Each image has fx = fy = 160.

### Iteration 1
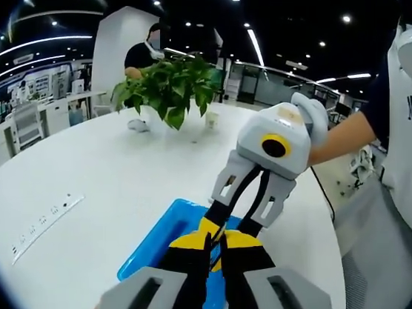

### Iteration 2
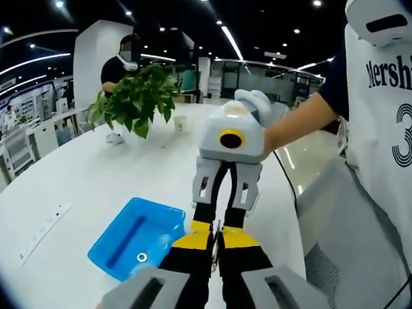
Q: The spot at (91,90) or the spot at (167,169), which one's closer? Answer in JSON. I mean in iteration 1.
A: {"answer": "spot at (167,169)"}
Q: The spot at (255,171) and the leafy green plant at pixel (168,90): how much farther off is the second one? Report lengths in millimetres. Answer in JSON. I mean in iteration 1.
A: {"answer_mm": 287}
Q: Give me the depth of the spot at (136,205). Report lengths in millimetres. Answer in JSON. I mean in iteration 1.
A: {"answer_mm": 283}
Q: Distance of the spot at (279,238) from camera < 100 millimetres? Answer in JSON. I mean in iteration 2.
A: {"answer": false}
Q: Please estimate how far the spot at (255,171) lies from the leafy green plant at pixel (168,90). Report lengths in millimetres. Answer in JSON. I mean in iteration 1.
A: {"answer_mm": 406}
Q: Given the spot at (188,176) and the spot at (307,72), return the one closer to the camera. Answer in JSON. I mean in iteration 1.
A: {"answer": "spot at (188,176)"}
